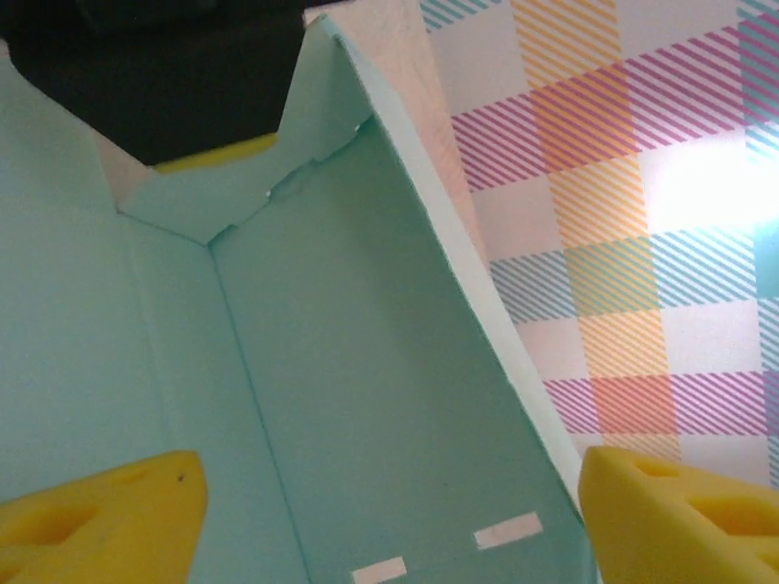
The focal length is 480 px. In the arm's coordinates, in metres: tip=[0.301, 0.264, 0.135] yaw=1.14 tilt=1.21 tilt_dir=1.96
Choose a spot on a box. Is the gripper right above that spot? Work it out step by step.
Box: at (214, 325)
Spot straight below the gripper: (60, 461)
Error right in the image ≈ 0.056 m
Error up in the image ≈ 0.055 m
Image right, in the arm's axes = (cos(yaw), sin(yaw)) = (cos(1.14), sin(1.14)) = (0.418, 0.909)
Image up, in the arm's axes = (-sin(yaw), cos(yaw)) = (-0.909, 0.418)
Move = error right · image right + error up · image up = 0.056 · (0.418, 0.909) + 0.055 · (-0.909, 0.418) = (-0.027, 0.074) m
New position = tip + move = (0.301, 0.264) + (-0.027, 0.074) = (0.274, 0.338) m
Length of the move = √((-0.027)² + 0.074²) = 0.079 m
Lined up (within 0.02 m)? 0.079 ≥ 0.02, so no
